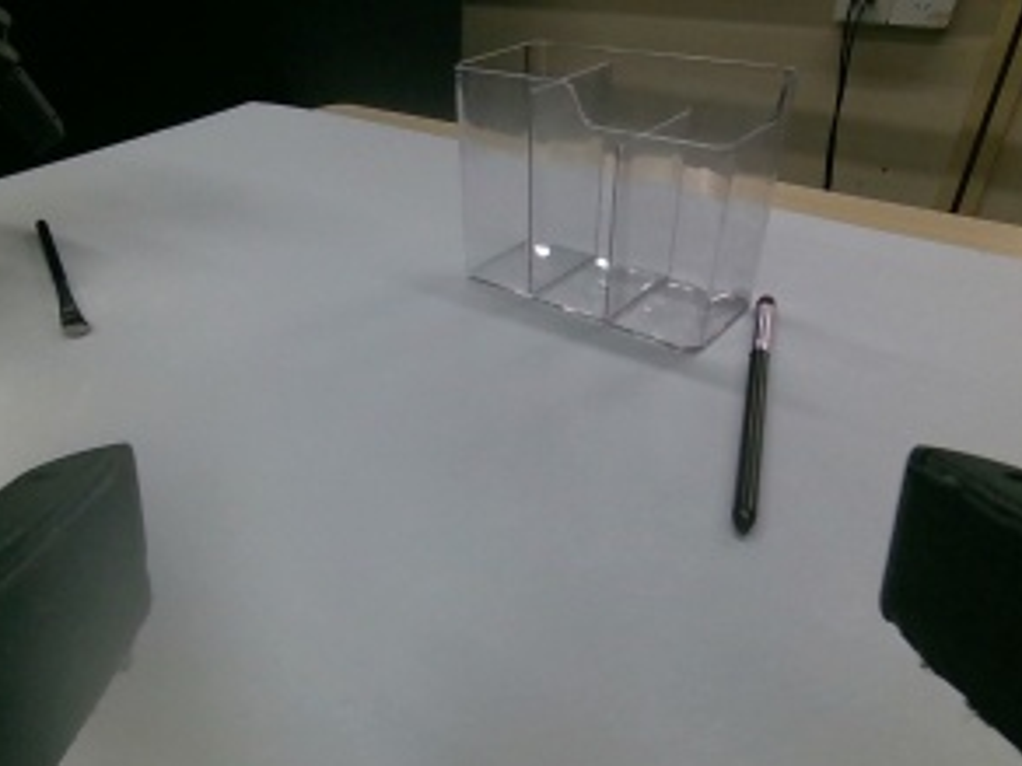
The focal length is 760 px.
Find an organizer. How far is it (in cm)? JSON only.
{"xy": [621, 141], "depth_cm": 28.5}
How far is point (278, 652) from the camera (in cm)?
20.8
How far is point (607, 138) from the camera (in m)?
0.287
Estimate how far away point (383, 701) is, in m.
0.195
